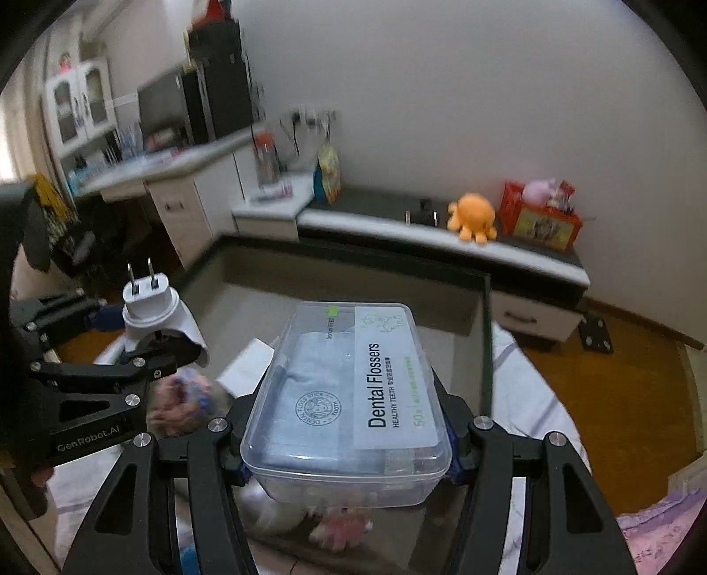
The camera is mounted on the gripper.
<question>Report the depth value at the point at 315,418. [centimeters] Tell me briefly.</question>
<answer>Its depth is about 8.3 cm.</answer>
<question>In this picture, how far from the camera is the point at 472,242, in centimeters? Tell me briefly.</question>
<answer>It's roughly 86.0 cm from the lens.</answer>
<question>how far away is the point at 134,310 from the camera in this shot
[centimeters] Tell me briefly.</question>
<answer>I'd estimate 11.0 cm.</answer>
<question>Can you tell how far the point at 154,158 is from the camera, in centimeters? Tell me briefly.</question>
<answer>96.7 cm.</answer>
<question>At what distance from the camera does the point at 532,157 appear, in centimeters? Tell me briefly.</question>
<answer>That's 81.0 cm.</answer>
